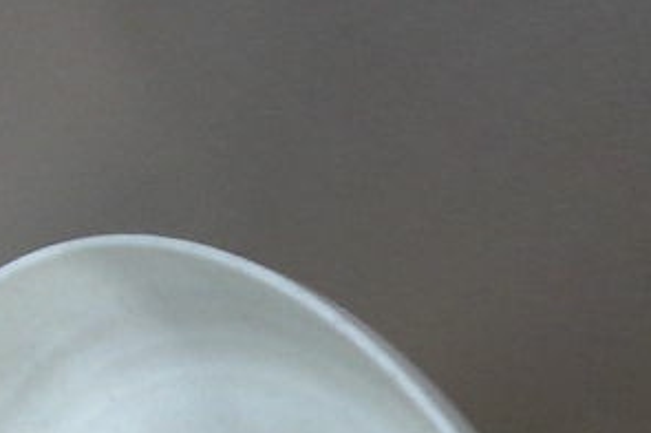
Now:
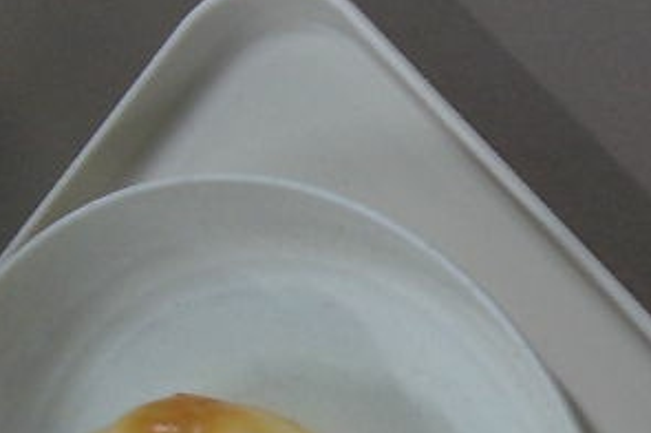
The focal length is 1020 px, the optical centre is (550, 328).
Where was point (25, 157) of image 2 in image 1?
out of view
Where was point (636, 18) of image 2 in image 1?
out of view
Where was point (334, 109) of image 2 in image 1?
out of view
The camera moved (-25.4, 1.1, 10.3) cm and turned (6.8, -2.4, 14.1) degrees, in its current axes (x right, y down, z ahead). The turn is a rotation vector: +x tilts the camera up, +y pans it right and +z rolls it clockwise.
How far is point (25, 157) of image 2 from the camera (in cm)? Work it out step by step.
Same point in image 1: out of view, so can't triangulate
Estimated depth ≈ 28.8 cm
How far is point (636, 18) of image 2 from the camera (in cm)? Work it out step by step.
Same point in image 1: out of view, so can't triangulate
Estimated depth ≈ 22.8 cm
